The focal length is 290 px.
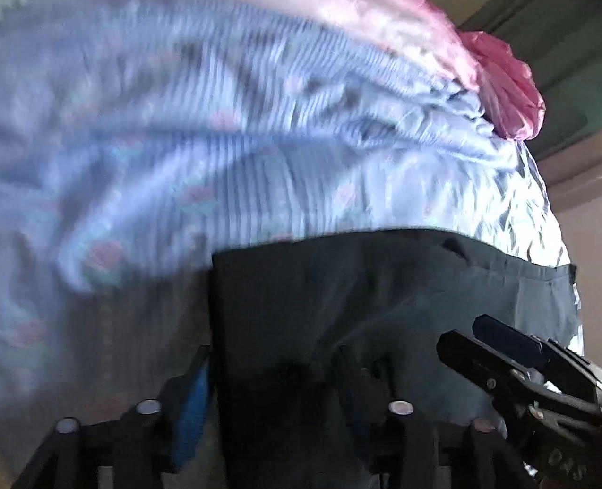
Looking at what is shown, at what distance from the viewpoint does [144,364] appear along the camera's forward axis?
140 millimetres

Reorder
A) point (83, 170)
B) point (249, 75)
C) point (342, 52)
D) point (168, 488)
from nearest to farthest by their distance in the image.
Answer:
point (168, 488) < point (83, 170) < point (249, 75) < point (342, 52)

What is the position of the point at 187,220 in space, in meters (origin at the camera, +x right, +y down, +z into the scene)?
(-0.073, -0.017, 0.178)

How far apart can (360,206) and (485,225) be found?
24.2 cm

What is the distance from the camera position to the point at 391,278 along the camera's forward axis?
205 mm

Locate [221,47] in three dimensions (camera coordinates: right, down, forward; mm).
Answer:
(-67, -185, 216)

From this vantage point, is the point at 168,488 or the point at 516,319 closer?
the point at 168,488

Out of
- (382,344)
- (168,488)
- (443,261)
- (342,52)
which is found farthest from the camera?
(342,52)

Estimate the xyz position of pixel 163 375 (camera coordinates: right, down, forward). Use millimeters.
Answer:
(-80, 75, 142)

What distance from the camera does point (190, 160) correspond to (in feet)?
0.584

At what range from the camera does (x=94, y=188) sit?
0.148 m

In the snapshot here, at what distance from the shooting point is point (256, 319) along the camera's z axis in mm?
146

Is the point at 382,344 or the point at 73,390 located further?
the point at 382,344

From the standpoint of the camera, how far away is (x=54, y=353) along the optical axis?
0.117 metres

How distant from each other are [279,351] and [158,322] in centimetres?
7.5

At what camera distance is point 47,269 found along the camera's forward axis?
5.03 inches

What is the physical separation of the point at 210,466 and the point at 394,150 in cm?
31.1

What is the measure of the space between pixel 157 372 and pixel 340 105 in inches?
10.51

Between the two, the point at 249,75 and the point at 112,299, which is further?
the point at 249,75

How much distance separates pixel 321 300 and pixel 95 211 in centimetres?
15.3

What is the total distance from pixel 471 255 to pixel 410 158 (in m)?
0.126

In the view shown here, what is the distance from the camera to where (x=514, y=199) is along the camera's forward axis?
45.0cm

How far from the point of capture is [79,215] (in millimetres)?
143
